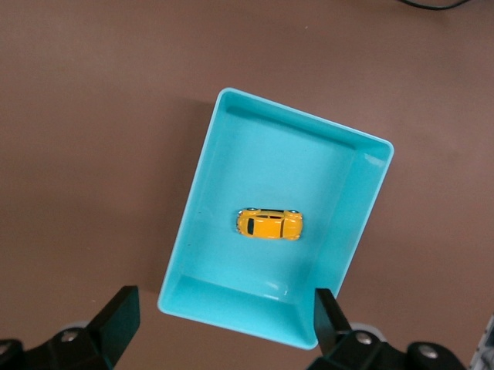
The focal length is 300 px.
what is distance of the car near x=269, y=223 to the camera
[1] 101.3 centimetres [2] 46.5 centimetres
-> [2]
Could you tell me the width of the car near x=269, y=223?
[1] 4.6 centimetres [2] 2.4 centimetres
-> [1]
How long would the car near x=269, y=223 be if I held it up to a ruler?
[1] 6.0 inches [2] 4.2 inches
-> [2]
